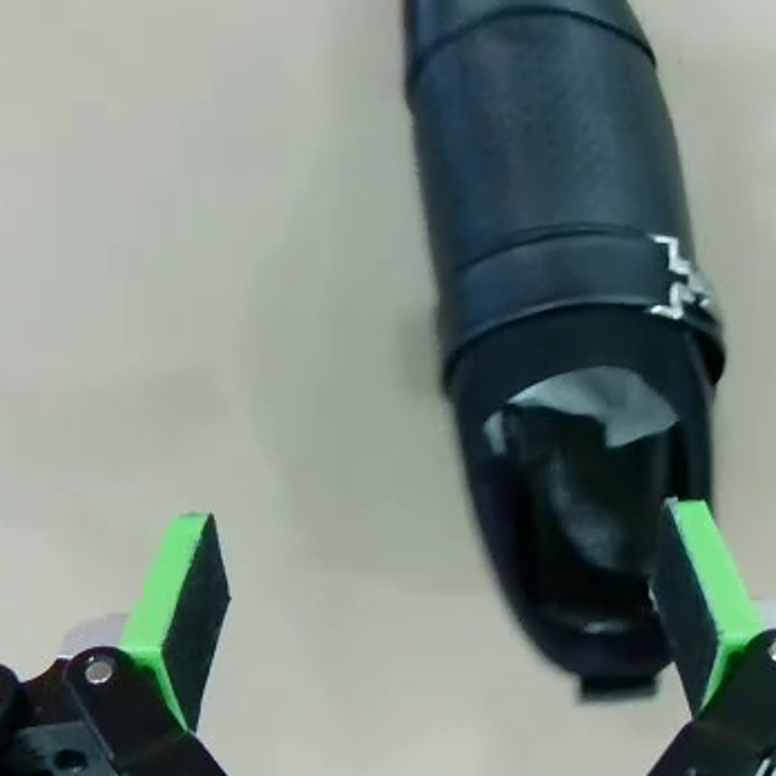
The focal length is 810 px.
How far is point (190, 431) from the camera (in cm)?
32.2
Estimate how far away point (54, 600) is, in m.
0.349
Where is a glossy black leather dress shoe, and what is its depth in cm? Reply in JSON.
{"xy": [578, 324], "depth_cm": 20.1}
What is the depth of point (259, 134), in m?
0.299
